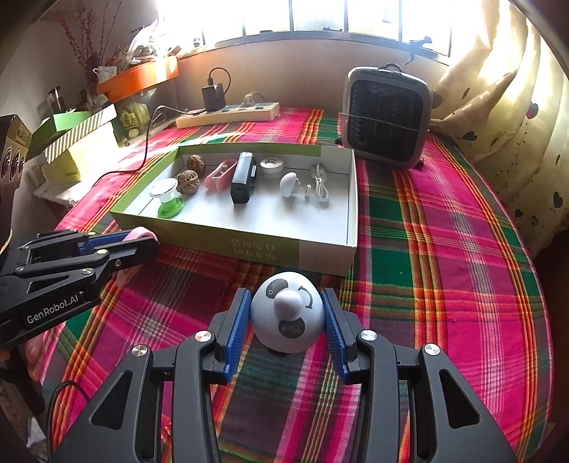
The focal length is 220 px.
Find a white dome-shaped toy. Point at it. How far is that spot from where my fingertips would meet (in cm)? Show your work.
Where the fingertips would meet: at (284, 299), depth: about 12.9 cm
White dome-shaped toy: at (287, 309), depth: about 10.0 cm
Forward = object depth - fingertip depth = 10.0 - 12.9 = -2.9 cm
Right of the fingertips: about 0.1 cm
Down from the fingertips: about -0.3 cm
Straight-line distance = sqrt(forward^2 + right^2 + down^2) = sqrt((-2.9)^2 + 0.1^2 + (-0.3)^2) = 2.9 cm
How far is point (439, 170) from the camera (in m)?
0.273
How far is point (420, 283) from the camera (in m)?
0.151
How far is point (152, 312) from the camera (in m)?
0.146
